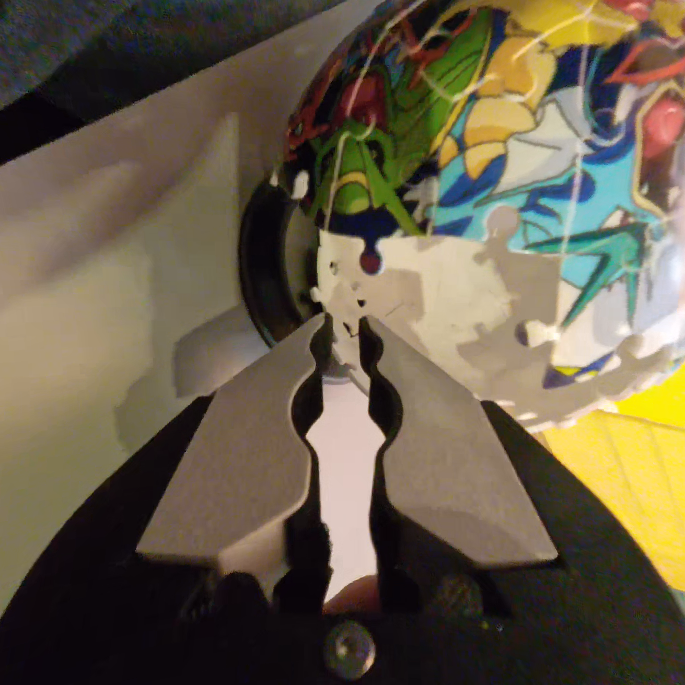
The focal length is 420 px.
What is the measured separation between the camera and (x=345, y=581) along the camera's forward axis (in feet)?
0.56

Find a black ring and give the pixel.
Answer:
(263, 260)

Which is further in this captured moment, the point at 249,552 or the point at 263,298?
the point at 263,298

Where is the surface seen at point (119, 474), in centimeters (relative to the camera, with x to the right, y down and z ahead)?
(-4.0, 2.4, 7.6)

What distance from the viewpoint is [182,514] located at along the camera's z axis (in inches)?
2.70

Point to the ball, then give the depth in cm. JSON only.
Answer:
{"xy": [550, 130], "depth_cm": 7.4}

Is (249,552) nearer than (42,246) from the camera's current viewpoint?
Yes

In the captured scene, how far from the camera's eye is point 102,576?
59 millimetres

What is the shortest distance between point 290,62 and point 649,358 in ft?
0.56

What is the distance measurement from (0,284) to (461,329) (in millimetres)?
109

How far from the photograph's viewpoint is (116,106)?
0.654 feet

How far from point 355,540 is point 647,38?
178 mm

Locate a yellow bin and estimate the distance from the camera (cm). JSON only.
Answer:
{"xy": [659, 483], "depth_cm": 29.2}

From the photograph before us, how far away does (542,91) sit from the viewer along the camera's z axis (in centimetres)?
7.5

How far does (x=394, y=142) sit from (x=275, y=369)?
0.186ft

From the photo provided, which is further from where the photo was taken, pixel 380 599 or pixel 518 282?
pixel 380 599

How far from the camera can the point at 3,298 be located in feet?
0.34

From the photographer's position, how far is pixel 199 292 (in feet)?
0.46

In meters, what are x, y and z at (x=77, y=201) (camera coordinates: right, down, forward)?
(-0.072, -0.038, 0.117)

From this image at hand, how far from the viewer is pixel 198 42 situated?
8.32 inches
